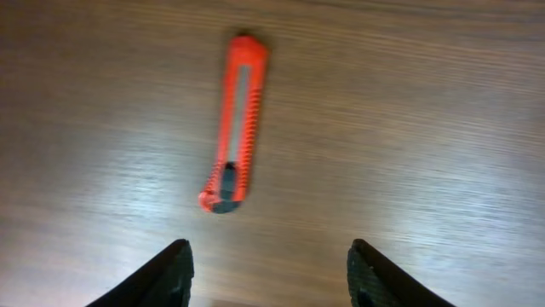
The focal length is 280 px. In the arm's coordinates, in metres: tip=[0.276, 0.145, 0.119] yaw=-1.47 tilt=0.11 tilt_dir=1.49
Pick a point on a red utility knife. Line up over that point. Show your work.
Red utility knife: pixel (222, 195)
Going straight down, the gripper lands at: (290, 127)
Gap right in the image: about -0.053 m
Gap up in the image: about -0.059 m
Image right, in the arm's axes = (cos(yaw), sin(yaw)) = (cos(-1.47), sin(-1.47)) = (0.101, -0.995)
Image up, in the arm's axes = (-sin(yaw), cos(yaw)) = (0.995, 0.101)
Move = gap right * image right + gap up * image up = -0.053 * (0.101, -0.995) + (-0.059) * (0.995, 0.101) = (-0.064, 0.047) m
Target = tip + move = (0.276, 0.145) + (-0.064, 0.047) = (0.212, 0.192) m
Length of the move = sqrt((-0.064)^2 + 0.047^2) = 0.079 m
Lined up already (within 0.02 m)? 0.079 >= 0.02, so no
